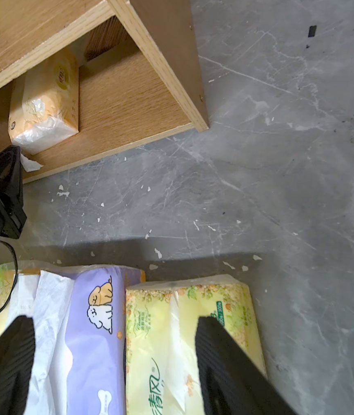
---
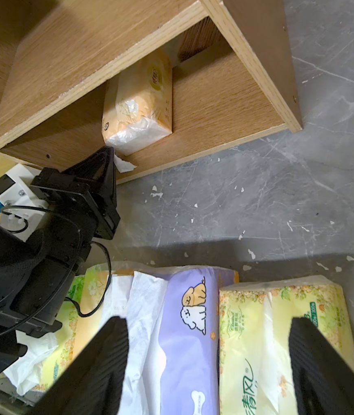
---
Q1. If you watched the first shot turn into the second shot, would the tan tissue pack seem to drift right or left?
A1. right

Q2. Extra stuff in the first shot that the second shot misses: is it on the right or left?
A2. right

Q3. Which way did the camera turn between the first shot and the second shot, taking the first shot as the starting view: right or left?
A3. left

